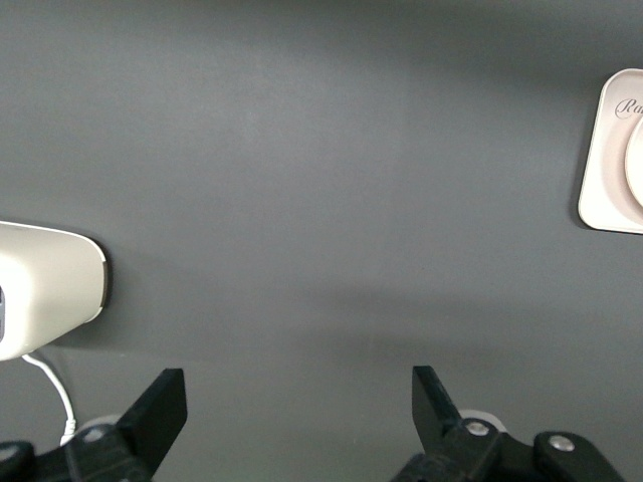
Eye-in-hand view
Camera-to-tray @ x=602, y=162 range? (in m) Reply in plain English. The tray @ x=602, y=162 appears at a camera distance of 0.549 m.
Camera distance of point x=14, y=154? (in m) Reply in plain English. From the lens, point x=14, y=154 is about 0.553 m away.
Camera distance of point x=62, y=134? (in m) Reply in plain English. From where the picture was taken, point x=62, y=134 is about 0.548 m away.
